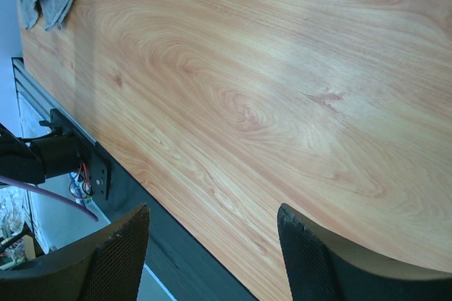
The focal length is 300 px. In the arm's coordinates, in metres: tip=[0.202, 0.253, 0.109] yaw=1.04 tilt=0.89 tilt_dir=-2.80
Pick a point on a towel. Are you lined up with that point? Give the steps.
Towel: at (55, 2)
Going straight down, the gripper lands at: (305, 165)
Offset right in the image ≈ -0.370 m
Offset up in the image ≈ 0.153 m
Image right, in the arm's axes = (cos(yaw), sin(yaw)) = (cos(1.04), sin(1.04)) = (0.506, 0.862)
Image up, in the arm's axes = (-sin(yaw), cos(yaw)) = (-0.862, 0.506)
Move = offset right · image right + offset up · image up = -0.370 · (0.506, 0.862) + 0.153 · (-0.862, 0.506) = (-0.319, -0.242) m
Goal = tip + move = (0.202, 0.253) + (-0.319, -0.242) = (-0.117, 0.011) m
Distance to move = √((-0.319)² + (-0.242)²) = 0.400 m
Lined up (within 0.02 m)? 0.400 ≥ 0.02, so no
